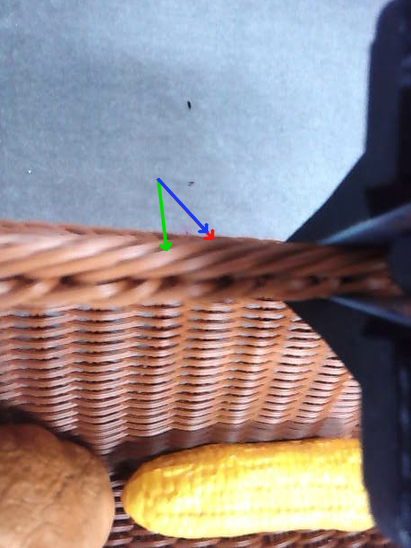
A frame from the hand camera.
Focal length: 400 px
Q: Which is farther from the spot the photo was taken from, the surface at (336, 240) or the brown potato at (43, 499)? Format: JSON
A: {"result": "brown potato at (43, 499)"}
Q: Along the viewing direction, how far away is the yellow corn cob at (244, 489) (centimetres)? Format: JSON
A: {"result_cm": 18.8}
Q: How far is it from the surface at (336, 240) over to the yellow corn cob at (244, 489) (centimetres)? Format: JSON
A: {"result_cm": 14.4}
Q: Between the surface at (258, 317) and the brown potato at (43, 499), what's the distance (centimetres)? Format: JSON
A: {"result_cm": 11.5}
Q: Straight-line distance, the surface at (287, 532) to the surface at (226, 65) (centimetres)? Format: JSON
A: {"result_cm": 29.4}
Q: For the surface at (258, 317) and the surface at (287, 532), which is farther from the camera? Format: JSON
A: {"result": "surface at (287, 532)"}
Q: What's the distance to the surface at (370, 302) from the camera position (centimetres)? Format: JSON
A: {"result_cm": 8.3}
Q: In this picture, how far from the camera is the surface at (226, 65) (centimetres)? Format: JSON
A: {"result_cm": 27.7}
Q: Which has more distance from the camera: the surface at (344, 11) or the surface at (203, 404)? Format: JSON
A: {"result": "surface at (344, 11)"}
